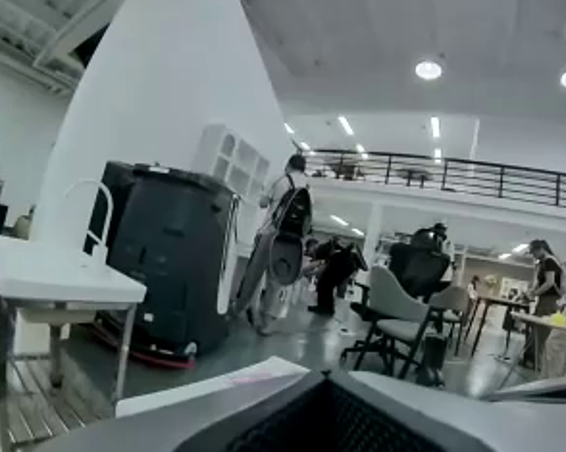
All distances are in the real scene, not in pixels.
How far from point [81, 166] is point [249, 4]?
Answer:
6.27m
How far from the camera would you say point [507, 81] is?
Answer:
4.89m
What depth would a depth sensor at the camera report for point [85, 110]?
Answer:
1.31m
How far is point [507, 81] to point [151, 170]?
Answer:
7.18m
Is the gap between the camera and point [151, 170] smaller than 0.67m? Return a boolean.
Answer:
false
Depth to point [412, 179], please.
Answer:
6.53m
